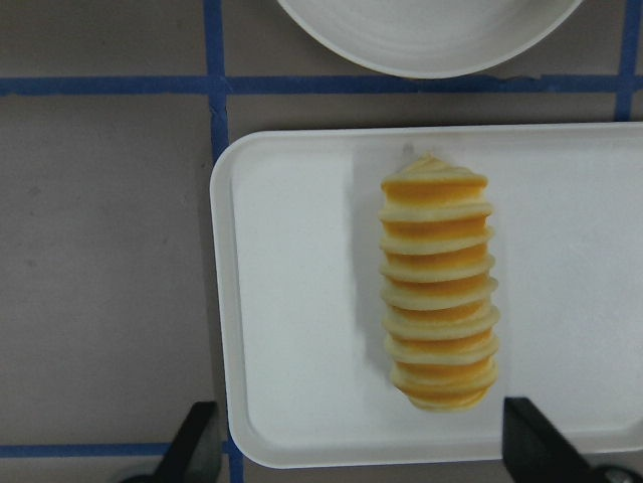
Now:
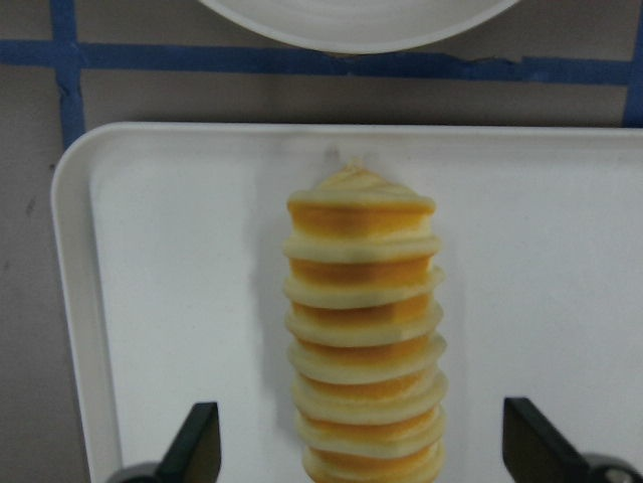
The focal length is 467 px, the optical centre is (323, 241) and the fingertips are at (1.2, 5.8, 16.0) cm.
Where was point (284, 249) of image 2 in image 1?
[381, 216]
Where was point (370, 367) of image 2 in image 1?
[448, 296]
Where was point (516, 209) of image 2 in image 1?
[542, 184]
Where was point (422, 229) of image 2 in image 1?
[480, 197]
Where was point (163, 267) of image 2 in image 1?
[283, 237]
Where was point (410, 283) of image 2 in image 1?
[475, 234]
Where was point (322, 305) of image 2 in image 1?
[413, 252]
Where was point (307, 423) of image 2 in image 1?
[398, 344]
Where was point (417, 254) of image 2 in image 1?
[478, 214]
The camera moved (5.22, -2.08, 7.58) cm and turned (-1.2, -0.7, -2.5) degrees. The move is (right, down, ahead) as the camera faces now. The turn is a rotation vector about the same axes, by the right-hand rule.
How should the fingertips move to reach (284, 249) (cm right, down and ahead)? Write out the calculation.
Same point in image 1: (381, 216)
Lens distortion: small
Corrected for the turn = (381, 216) rotated by (1.2, 0.7, 2.5) degrees = (388, 209)
Disparity in x = 388 − 284 = 104 px
Pixels from centre = 388 − 323 = 65 px
Depth = (focal length × move right − pixels from centre × move ahead) / disparity = (467 × 5.22 − 65 × 7.58) / 104 = (2437.74 − 492.7) / 104 = 1945.04 / 104 = 18.7 cm
Right of the camera = (x − centre x) × depth / focal length = (284 − 323) × 18.7 / 467 = -1.6 cm
Down from the camera = (y − centre y) × depth / focal length = (249 − 241) × 18.7 / 467 = 0.3 cm
Offset = (right, down, depth) − fingertips = (-1.6, 0.3, 18.7) − (1.2, 5.8, 16.0) = (-2.8, -5.5, 2.7) cm
Would the fingertips close on that exact spot? no
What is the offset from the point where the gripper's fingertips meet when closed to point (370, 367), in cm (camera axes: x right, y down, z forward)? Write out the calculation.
Same point in image 1: (448, 296)
Lens distortion: small
Corrected for the turn = (448, 296) rotated by (1.2, 0.7, 2.5) degrees = (452, 292)
Disparity in x = 452 − 370 = 82 px
Pixels from centre = 452 − 323 = 129 px
Depth = (focal length × move right − pixels from centre × move ahead) / disparity = (467 × 5.22 − 129 × 7.58) / 82 = (2437.74 − 977.82) / 82 = 1459.92 / 82 = 17.8 cm
Right of the camera = (x − centre x) × depth / focal length = (370 − 323) × 17.8 / 467 = 1.8 cm
Down from the camera = (y − centre y) × depth / focal length = (367 − 241) × 17.8 / 467 = 4.8 cm
Offset = (right, down, depth) − fingertips = (1.8, 4.8, 17.8) − (1.2, 5.8, 16.0) = (0.6, -1.0, 1.8) cm
Would the fingertips close on that exact spot? no
